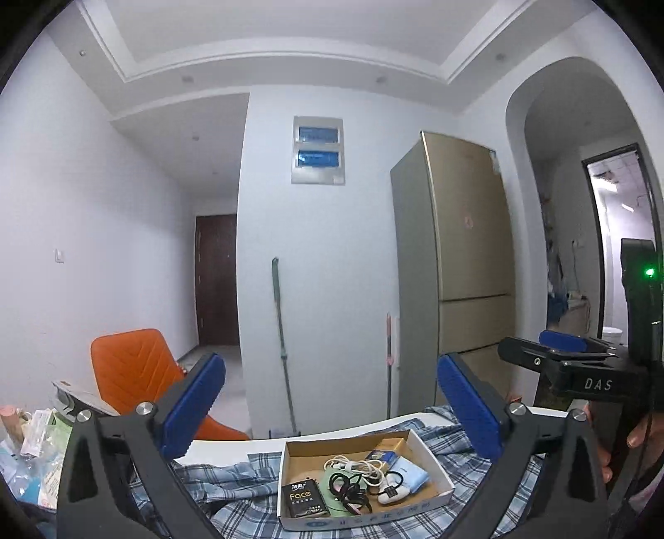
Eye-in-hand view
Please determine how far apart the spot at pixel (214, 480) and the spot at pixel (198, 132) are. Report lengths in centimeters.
Roughly 252 cm
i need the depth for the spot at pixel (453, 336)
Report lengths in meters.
Roughly 1.05 m
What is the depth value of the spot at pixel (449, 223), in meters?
Roughly 1.05 m
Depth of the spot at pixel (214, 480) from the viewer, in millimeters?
Roughly 259 mm
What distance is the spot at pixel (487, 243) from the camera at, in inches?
Roughly 43 in
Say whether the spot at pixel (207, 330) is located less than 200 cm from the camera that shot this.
No
